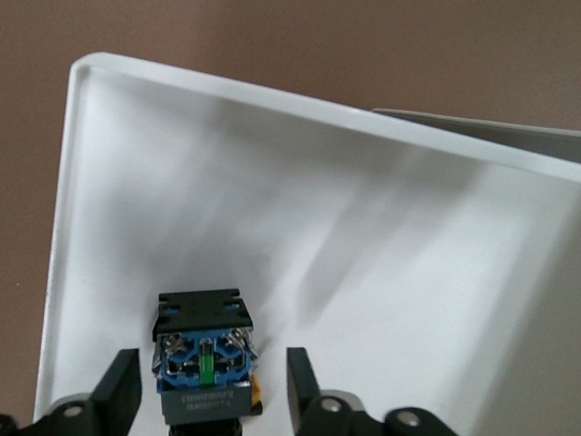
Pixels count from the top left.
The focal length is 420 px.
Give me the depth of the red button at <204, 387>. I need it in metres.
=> 0.15
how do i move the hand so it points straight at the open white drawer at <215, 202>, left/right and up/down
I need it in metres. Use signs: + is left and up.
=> [0.00, 0.06]
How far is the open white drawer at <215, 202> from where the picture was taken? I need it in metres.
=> 0.16
